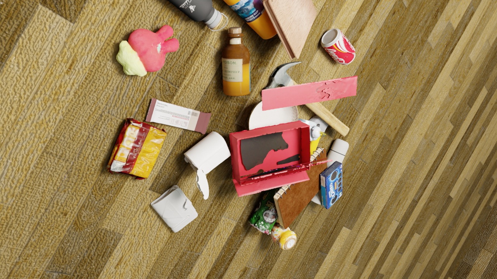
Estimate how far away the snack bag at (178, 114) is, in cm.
84.6
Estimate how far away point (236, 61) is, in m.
0.819
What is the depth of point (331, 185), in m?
1.122
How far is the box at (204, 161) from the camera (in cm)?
85.7
